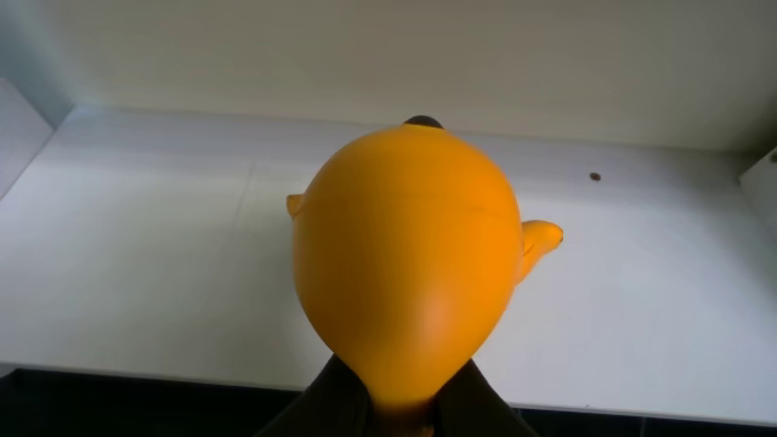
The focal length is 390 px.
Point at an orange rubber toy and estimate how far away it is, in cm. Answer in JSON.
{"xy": [417, 248], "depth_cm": 6.8}
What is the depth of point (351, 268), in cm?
7.1
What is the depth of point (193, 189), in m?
0.274
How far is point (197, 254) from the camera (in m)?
0.245
